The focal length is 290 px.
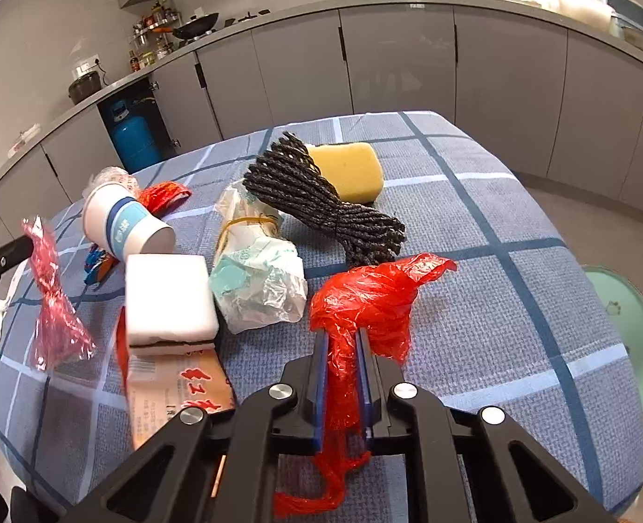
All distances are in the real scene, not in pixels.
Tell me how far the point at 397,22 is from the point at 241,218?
105.0 centimetres

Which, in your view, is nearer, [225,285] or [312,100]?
[225,285]

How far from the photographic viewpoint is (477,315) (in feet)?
0.515

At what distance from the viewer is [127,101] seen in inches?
53.40

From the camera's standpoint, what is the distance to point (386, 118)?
39.4 centimetres

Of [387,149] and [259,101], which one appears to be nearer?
[387,149]

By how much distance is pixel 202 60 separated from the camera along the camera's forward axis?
1151 millimetres

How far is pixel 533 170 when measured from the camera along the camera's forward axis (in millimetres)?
914

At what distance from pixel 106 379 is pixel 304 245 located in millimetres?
201

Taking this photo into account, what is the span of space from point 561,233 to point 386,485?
1120 mm

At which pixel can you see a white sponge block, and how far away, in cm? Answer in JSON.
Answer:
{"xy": [170, 300], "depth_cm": 14.4}

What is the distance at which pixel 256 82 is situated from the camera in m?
1.172

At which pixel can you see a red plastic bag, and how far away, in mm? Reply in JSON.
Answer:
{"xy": [375, 304], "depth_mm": 127}

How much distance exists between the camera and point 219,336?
184 mm

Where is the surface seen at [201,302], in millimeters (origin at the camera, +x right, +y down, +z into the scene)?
(-69, 23, 153)

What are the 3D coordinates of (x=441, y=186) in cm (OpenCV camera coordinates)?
(11.5, -7.3, 25.4)

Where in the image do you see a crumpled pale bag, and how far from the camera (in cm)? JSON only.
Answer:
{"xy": [258, 281], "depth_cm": 14.2}

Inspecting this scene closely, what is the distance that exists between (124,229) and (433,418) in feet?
0.823

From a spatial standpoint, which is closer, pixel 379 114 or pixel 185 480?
pixel 185 480

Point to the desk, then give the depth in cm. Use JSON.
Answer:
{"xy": [501, 286], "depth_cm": 16.7}

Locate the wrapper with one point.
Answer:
(53, 300)

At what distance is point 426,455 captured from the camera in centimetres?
5.0
